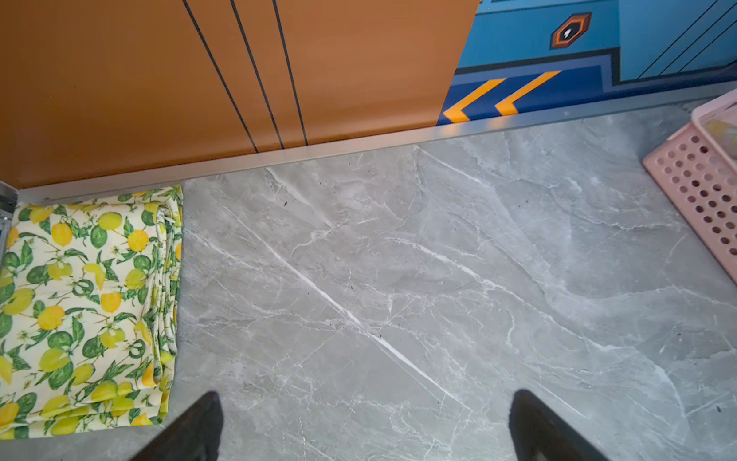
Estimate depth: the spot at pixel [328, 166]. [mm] 413 millimetres
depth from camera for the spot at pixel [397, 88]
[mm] 391 millimetres
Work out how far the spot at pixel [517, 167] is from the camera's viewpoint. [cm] 42 centimetres
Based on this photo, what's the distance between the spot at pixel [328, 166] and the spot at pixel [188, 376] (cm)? 29 centimetres
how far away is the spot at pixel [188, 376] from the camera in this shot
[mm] 321 millimetres
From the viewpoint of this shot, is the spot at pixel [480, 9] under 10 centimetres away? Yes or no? no
